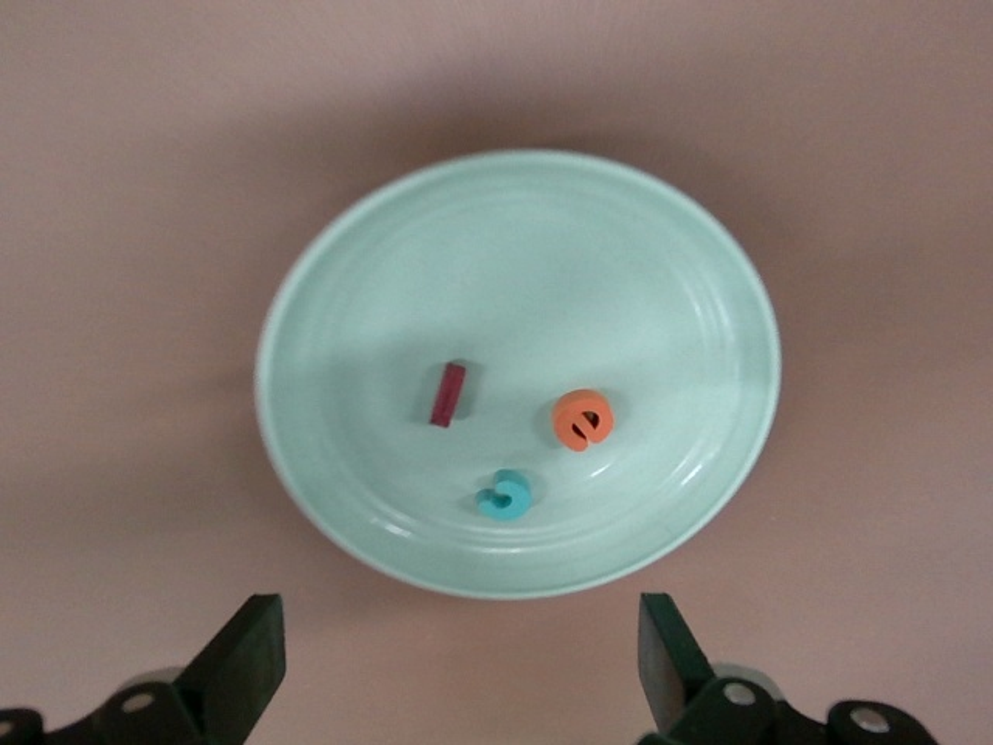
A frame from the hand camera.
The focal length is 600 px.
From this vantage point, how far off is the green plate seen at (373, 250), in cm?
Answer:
approx. 21 centimetres
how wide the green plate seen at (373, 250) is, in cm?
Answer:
approx. 19 centimetres
